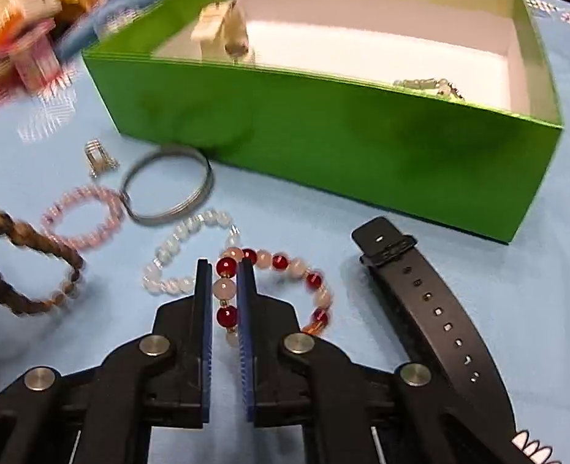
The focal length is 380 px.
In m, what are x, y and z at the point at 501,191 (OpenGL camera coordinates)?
(0.097, 0.014, -0.148)

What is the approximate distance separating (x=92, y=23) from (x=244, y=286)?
16.95 inches

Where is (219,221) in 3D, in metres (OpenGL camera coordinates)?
(-0.035, 0.006, -0.201)

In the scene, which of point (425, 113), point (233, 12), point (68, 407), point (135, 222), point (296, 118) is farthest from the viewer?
point (233, 12)

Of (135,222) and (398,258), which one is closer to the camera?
(398,258)

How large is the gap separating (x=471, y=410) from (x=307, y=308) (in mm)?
107

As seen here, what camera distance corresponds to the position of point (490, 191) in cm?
15.1

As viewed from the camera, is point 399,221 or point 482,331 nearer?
point 482,331

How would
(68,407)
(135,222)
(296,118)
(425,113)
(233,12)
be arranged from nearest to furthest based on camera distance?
(68,407)
(425,113)
(296,118)
(135,222)
(233,12)

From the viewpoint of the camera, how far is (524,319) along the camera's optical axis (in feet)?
0.486

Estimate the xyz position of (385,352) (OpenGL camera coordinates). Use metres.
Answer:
(0.043, -0.052, -0.152)

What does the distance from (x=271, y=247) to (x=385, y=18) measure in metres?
0.243

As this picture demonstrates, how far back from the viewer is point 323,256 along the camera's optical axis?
18.4 cm

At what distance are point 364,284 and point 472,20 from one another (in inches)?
9.76

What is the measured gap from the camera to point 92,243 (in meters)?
0.201

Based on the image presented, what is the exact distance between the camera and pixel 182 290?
179 millimetres

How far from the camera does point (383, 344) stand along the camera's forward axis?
0.154 metres

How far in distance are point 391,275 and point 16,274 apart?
0.213 metres

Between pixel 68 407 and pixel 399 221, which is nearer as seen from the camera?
pixel 68 407

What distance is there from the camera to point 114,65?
19.7cm

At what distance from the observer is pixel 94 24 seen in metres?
0.367

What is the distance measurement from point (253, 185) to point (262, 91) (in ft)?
0.208

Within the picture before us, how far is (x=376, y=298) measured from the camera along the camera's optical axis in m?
0.167
